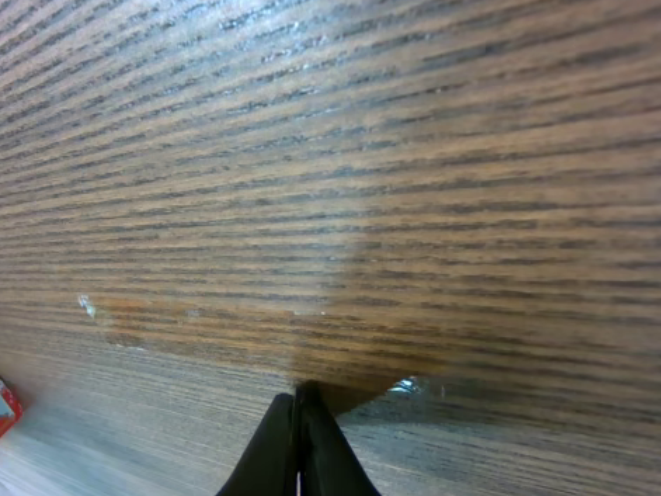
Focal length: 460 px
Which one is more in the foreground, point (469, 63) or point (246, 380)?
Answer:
Point (469, 63)
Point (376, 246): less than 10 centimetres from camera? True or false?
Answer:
True
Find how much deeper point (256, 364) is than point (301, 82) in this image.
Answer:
4.2 centimetres
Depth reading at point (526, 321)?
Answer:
6.2 centimetres
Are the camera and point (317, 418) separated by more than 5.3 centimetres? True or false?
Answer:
True
